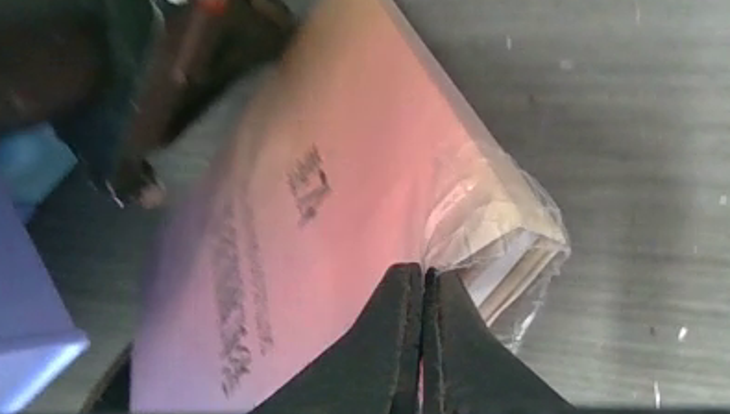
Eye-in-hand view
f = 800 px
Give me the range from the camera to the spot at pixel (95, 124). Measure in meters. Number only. 0.216
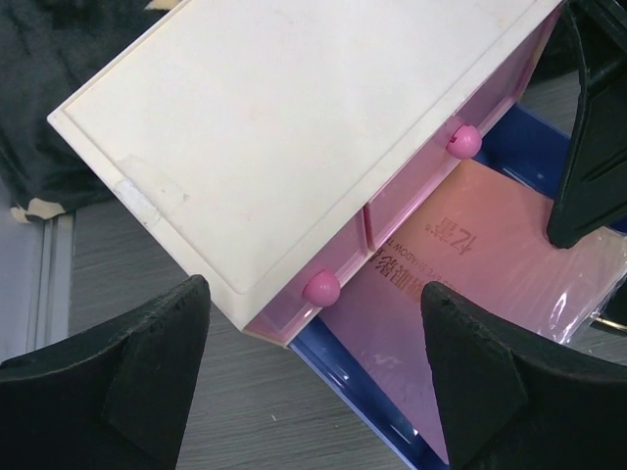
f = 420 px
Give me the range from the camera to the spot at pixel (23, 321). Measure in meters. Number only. 0.513
